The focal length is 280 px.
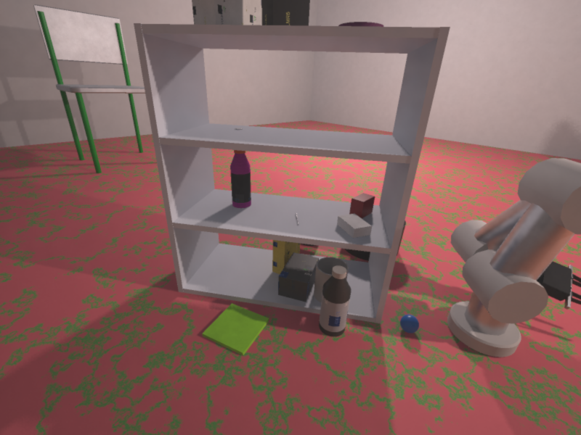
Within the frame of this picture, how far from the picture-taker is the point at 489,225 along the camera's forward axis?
2.172 ft

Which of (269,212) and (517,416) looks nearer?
(517,416)

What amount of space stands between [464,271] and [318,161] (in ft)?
5.105

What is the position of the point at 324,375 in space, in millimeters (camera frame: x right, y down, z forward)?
(68, 312, 559)

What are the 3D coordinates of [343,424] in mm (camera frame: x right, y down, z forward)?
(89, 351, 479)

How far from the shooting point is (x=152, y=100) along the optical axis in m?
0.554

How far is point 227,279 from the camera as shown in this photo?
2.608 ft

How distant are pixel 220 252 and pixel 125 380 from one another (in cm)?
43.8

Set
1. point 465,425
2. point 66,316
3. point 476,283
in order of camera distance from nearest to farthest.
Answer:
point 465,425
point 476,283
point 66,316

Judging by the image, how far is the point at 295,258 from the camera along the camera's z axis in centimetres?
79.3

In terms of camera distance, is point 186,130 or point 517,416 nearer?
point 517,416

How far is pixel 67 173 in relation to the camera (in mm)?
1629

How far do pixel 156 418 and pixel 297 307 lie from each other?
0.356 m

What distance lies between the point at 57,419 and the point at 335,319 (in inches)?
20.55

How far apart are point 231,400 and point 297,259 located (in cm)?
37.1

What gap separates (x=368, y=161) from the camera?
85.22 inches

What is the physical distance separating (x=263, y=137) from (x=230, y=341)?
45.4cm

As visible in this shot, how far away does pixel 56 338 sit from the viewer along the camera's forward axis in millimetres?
612

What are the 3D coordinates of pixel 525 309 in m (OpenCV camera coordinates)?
(0.468, 0.183, 0.565)

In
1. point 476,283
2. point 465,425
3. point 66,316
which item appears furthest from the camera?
point 66,316

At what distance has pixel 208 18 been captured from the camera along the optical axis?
528 millimetres

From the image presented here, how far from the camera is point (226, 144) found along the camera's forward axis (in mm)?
566
